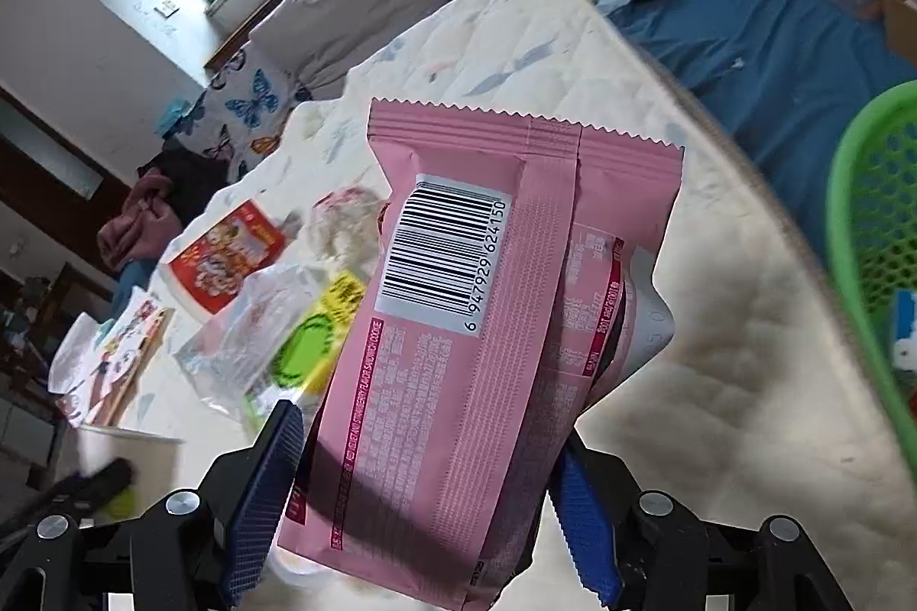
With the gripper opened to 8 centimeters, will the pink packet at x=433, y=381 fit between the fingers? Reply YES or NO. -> YES
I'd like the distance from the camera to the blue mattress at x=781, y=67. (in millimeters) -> approx. 509 millimeters
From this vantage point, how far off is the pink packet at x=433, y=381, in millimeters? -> approx. 99 millimeters
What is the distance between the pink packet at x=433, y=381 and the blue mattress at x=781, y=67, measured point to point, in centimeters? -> approx. 78.6 centimeters
